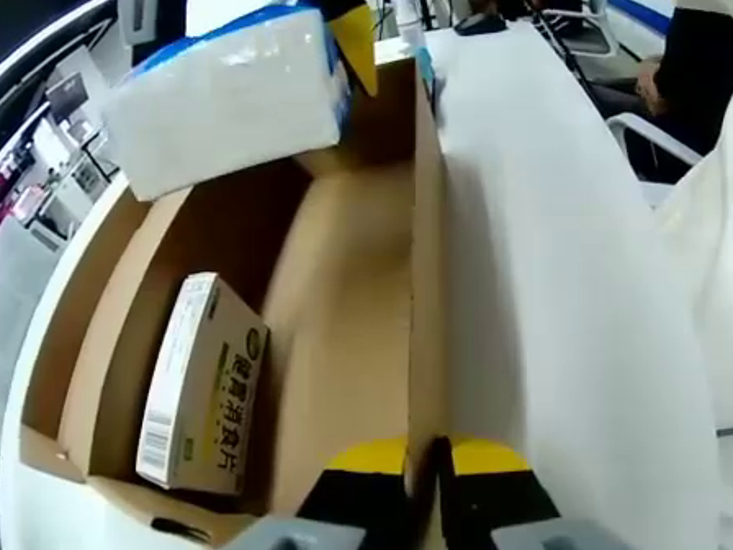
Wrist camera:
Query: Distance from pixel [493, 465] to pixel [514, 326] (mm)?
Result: ~112mm
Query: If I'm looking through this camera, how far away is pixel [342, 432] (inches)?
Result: 7in, roughly.
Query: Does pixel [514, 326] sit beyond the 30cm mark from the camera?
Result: No.
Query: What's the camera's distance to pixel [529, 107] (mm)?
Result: 301mm or so.
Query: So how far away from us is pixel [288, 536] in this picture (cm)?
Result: The depth is 5cm.
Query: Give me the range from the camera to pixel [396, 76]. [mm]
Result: Its depth is about 227mm.
